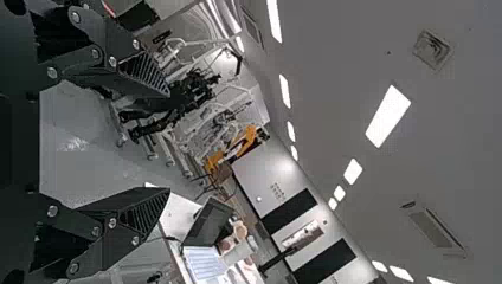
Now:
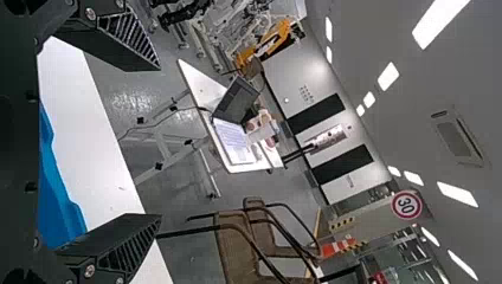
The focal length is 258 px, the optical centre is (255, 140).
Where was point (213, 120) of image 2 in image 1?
[183, 250]
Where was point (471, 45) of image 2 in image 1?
[418, 143]
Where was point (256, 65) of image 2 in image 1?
[226, 169]
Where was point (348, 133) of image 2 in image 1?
[325, 228]
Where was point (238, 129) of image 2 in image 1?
[212, 253]
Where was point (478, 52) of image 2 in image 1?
[426, 149]
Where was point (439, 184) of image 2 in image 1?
[430, 278]
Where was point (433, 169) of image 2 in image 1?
[420, 263]
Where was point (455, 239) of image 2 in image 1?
out of view
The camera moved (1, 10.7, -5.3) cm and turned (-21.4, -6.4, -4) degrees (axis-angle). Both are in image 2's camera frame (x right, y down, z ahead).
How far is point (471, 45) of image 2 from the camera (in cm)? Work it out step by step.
Match in image 1: (418, 143)
Lens distortion: small
Without the rotation = (418, 143) rotated by (21.4, 6.4, 4) degrees = (477, 53)
Parallax in y = 53 - 45 = 8 px, too small to triangulate
Depth by eye: about 248.5 cm
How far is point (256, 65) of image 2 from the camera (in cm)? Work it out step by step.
Match in image 1: (226, 169)
Lens distortion: small
Without the rotation = (226, 169) rotated by (21.4, 6.4, 4) degrees = (256, 70)
Parallax in y = 70 - 65 = 5 px, too small to triangulate
Depth by eye: about 472.6 cm
